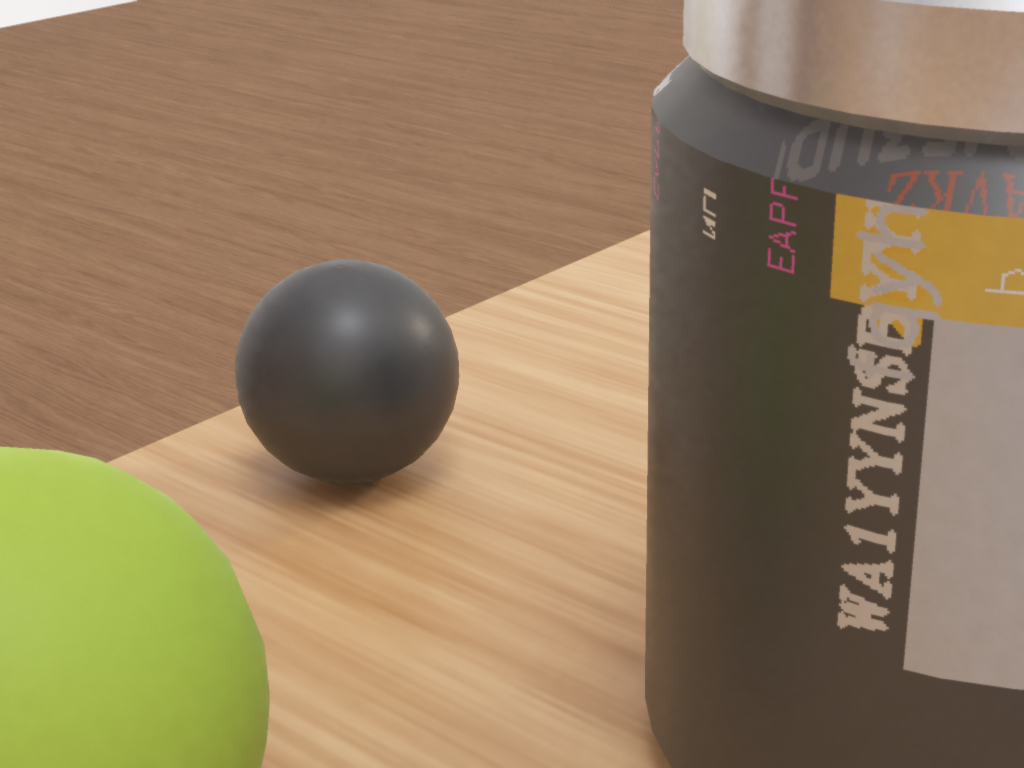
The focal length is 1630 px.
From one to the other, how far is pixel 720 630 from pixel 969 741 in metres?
0.03

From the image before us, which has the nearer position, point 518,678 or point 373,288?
point 518,678

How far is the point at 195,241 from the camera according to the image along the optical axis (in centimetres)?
304.0

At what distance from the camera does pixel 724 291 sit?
173mm

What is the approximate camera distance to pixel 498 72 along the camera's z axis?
4211 millimetres

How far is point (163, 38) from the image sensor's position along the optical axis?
4.69 meters

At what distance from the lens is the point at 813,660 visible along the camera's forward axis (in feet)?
0.58

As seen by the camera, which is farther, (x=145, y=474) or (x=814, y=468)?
(x=145, y=474)

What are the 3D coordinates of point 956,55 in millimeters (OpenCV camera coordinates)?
(41, -30, 149)

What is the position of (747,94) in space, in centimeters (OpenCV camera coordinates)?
(2.5, -3.0, 17.0)

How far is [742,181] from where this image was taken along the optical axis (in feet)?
0.54

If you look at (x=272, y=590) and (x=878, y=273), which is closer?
(x=878, y=273)

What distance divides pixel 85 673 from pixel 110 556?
0.01 m

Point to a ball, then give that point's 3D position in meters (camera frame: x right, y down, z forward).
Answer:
(347, 371), at (-0.027, -0.002, 0.271)

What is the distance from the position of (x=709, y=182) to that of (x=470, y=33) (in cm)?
459.0

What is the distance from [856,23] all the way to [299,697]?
129 millimetres

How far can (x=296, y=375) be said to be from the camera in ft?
0.89

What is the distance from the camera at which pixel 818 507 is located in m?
0.17
